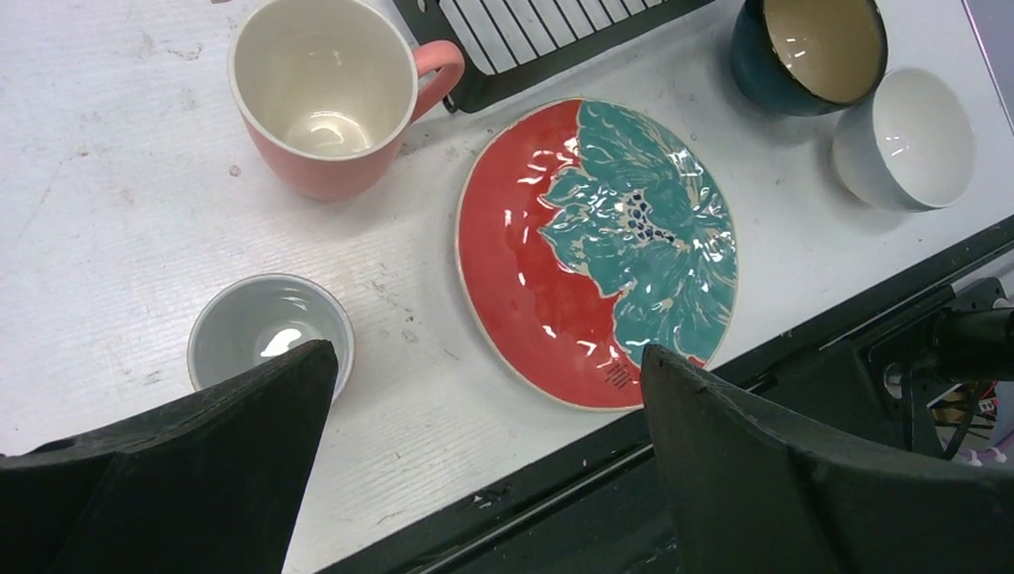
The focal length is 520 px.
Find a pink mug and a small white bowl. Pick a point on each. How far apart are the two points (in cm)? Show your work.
Pink mug: pixel (325, 68), depth ≈ 27.7 cm
Small white bowl: pixel (903, 148), depth ≈ 45.0 cm
Difference in the image plane ≈ 44.8 cm
Depth difference = 45.0 − 27.7 = 17.3 cm
Straight-line distance = √(difference in the image plane² + depth difference²) = √(44.8² + 17.3²) = 48.0 cm
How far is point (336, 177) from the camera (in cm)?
25.2
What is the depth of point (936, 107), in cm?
43.2
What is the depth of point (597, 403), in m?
0.344
